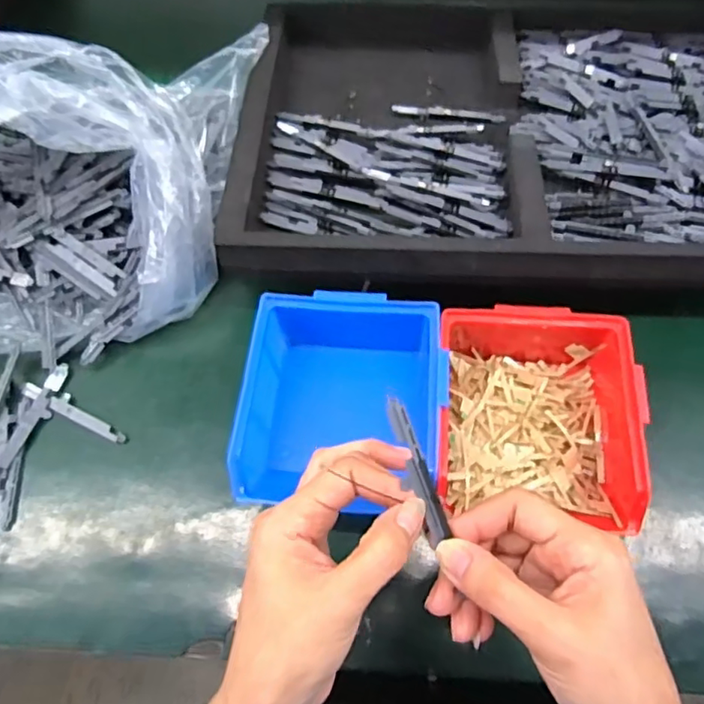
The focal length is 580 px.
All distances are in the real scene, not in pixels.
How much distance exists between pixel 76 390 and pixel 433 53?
422mm

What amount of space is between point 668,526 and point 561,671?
19.5 cm

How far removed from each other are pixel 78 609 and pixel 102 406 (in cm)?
13.7

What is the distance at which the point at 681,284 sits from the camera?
16.17 inches

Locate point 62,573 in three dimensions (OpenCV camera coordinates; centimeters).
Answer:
(-18.7, 14.3, 38.1)

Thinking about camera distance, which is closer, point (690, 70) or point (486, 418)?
point (486, 418)

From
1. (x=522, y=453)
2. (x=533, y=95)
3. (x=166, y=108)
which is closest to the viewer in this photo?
(x=522, y=453)

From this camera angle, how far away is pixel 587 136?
44.2 centimetres

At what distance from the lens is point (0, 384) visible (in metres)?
0.430

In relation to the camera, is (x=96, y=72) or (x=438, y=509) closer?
(x=438, y=509)

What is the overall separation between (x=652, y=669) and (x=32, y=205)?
0.479 meters

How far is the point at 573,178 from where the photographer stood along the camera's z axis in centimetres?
43.2

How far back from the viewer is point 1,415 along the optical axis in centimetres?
42.4

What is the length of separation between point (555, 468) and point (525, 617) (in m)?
0.148

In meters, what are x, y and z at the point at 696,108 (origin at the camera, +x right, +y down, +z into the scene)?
(0.281, -0.199, 0.459)

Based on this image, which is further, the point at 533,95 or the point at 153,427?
the point at 533,95

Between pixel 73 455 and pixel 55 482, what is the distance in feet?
0.067

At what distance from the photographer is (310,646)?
23.5 centimetres

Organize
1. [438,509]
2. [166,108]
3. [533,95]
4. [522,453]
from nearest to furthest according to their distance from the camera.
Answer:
1. [438,509]
2. [522,453]
3. [166,108]
4. [533,95]

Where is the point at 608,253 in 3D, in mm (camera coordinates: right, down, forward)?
(174, -67, 385)

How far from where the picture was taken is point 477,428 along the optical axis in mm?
376

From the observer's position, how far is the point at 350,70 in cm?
51.9

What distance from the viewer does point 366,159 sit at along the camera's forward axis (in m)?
0.439
